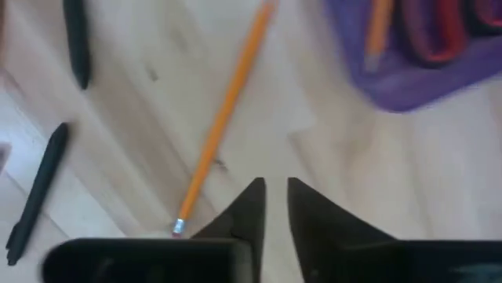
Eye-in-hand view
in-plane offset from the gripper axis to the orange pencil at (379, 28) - 62 mm to the right; 66 mm up.
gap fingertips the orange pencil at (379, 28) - 110 mm.
